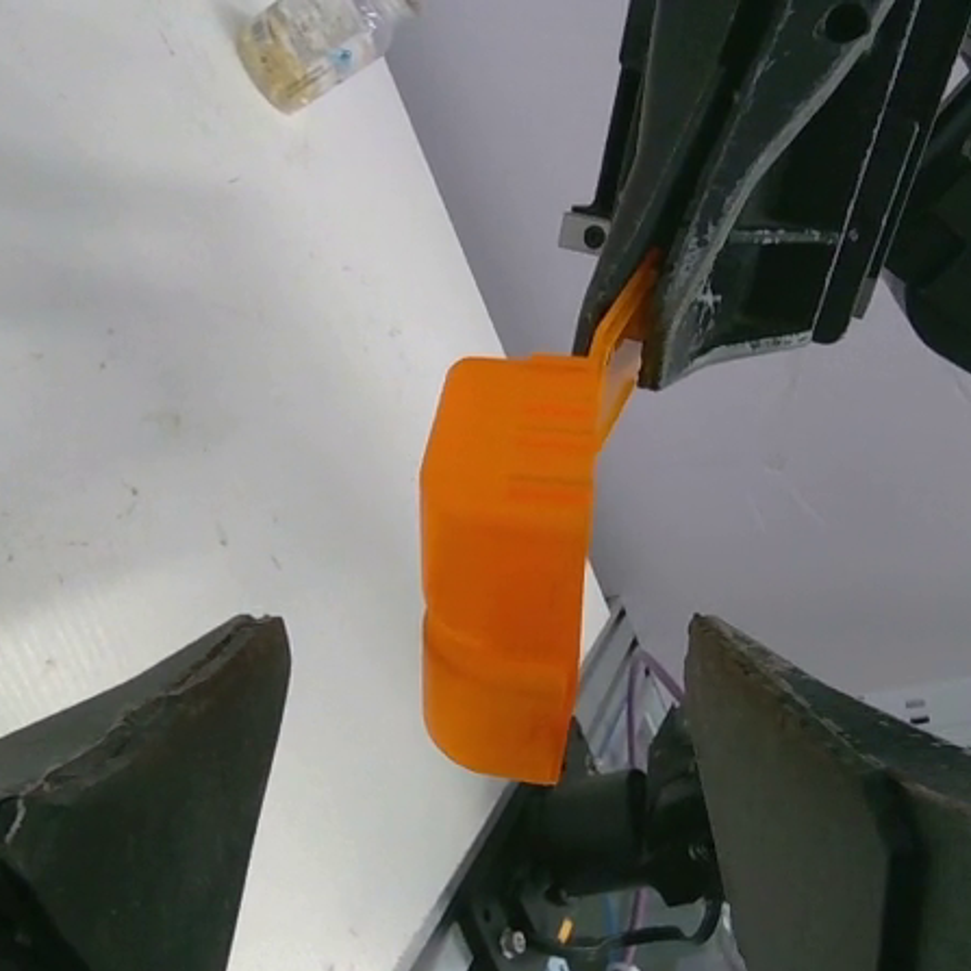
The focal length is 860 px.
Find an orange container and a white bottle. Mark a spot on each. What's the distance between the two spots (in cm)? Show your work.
Orange container: at (520, 424), depth ≈ 11.0 cm
White bottle: at (303, 44), depth ≈ 45.2 cm
Offset across the image ≈ 26.6 cm
Depth offset = 45.2 - 11.0 = 34.2 cm
Total distance = √(offset across the image² + depth offset²) = √(26.6² + 34.2²) = 43.3 cm
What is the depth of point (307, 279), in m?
0.45
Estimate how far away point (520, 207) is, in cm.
69.1
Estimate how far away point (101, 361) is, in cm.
30.5
